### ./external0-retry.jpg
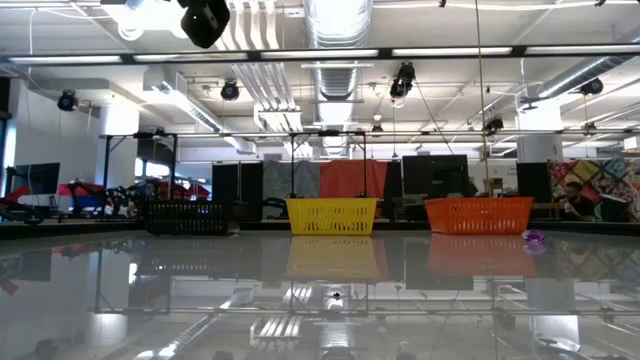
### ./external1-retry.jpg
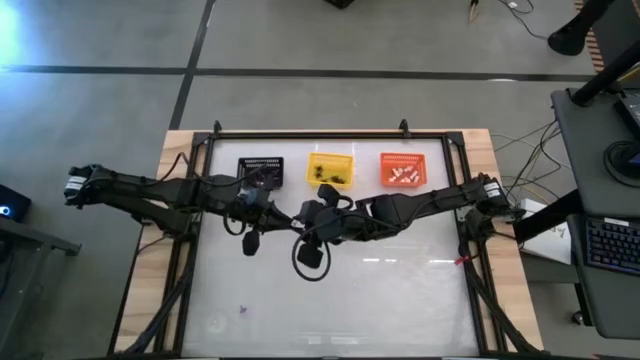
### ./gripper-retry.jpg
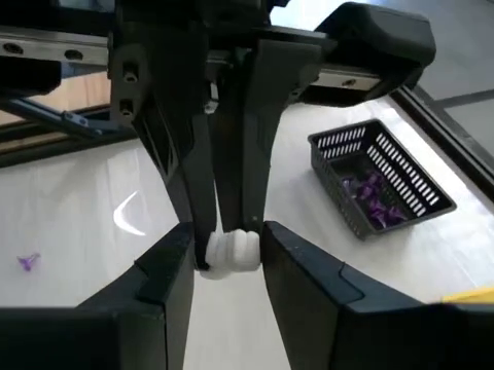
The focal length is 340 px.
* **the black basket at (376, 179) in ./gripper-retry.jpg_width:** 11.4 cm
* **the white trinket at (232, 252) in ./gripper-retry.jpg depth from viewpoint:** 10.2 cm
